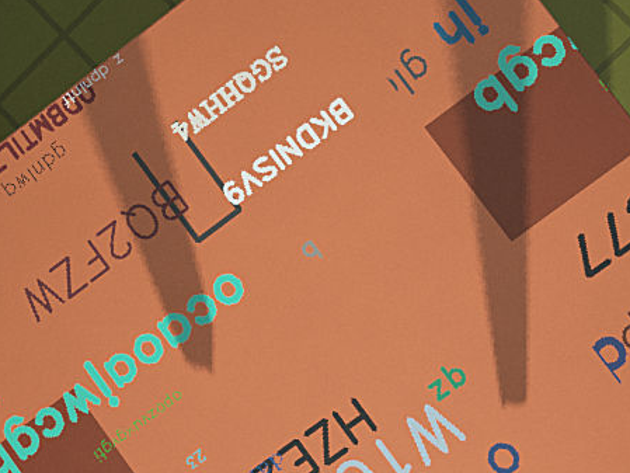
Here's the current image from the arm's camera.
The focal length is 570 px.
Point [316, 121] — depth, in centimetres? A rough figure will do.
I'd estimate 15 cm.
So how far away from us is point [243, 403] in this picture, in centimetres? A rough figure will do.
15 cm from the camera.
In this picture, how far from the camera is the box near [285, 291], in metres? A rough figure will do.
Looks like 0.15 m.
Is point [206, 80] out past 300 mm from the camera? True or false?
false
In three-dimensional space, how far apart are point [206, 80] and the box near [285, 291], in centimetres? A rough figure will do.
About 6 cm.
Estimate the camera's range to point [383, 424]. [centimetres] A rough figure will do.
The depth is 15 cm.
